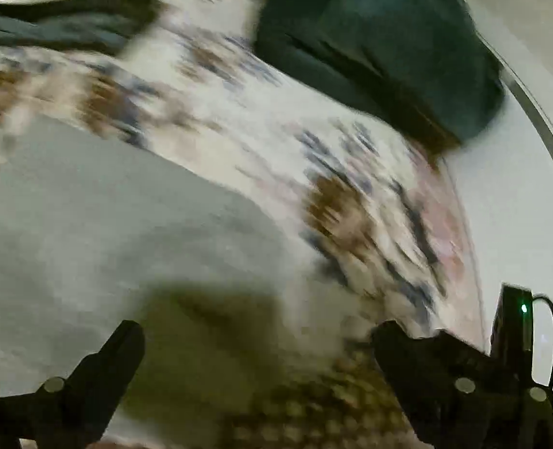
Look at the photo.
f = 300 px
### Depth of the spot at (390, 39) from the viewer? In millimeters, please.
475

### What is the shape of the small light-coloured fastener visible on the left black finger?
Round

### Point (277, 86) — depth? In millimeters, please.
546

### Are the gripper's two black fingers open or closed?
The two black fingers are open, with a wide gap between them.

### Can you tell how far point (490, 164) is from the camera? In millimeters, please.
675

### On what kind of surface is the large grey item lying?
It is lying on a fabric surface with a multicoloured, floral-looking pattern on a pale background.

